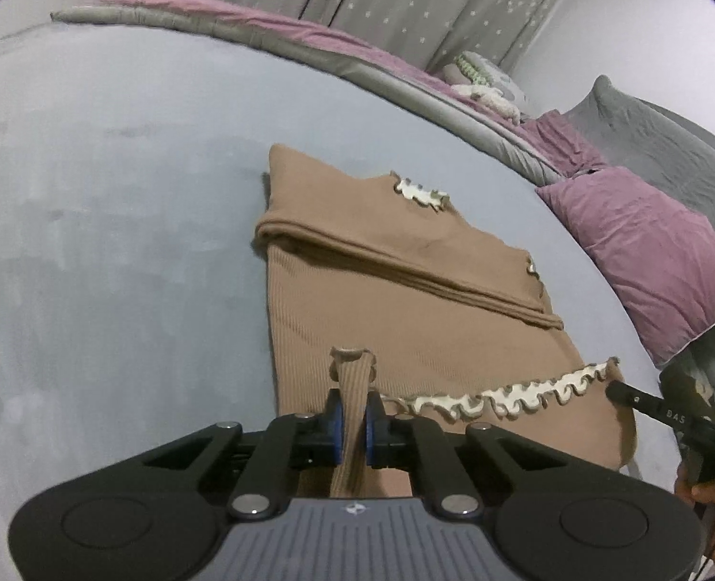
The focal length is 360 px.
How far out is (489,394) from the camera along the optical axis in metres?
0.242

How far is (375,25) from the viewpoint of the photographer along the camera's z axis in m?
1.759

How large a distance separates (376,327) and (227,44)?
2.889ft

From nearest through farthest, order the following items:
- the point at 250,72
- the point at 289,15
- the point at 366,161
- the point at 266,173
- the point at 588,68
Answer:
the point at 266,173 < the point at 366,161 < the point at 250,72 < the point at 588,68 < the point at 289,15

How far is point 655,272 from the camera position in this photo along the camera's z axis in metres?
0.590

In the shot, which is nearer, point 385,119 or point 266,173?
point 266,173

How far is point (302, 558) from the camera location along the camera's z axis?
43 mm

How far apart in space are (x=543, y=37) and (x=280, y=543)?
2.832m

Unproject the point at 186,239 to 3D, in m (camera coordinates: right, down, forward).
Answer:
(-0.118, -0.037, 0.227)

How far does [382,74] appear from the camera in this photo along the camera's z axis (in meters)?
0.829

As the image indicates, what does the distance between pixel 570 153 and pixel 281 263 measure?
1.364 metres

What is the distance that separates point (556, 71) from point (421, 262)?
220.9 centimetres

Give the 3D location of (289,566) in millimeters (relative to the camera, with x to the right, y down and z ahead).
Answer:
(-10, 41, 41)

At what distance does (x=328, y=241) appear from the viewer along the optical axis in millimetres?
255

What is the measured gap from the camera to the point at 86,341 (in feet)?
0.478

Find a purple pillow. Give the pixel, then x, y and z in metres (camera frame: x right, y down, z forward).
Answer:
(646, 242), at (0.680, -0.128, 0.633)

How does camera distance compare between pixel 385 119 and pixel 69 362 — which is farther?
pixel 385 119

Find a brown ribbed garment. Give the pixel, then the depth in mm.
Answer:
[390,290], 278 mm

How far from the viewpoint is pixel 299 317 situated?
221 mm
